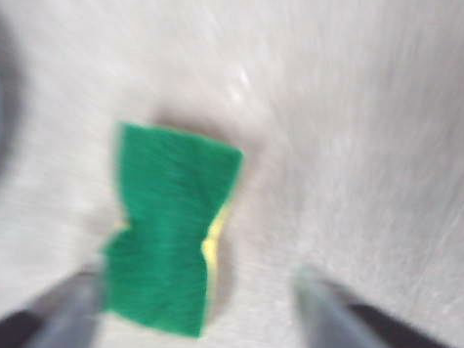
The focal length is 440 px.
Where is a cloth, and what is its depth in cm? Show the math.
Position in the image: (168, 226)
Edge pixels: (140, 325), (184, 131)
Apparent span = sqrt((184 - 140)^2 + (325 - 131)^2) = 199 px
Physical span: about 9.7 cm
Distance = focal length * physical span / apparent span = 440 * 9.7 / 199 = 21.4 cm
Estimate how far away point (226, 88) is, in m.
0.261
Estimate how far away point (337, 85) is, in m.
0.251
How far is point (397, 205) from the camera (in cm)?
24.0
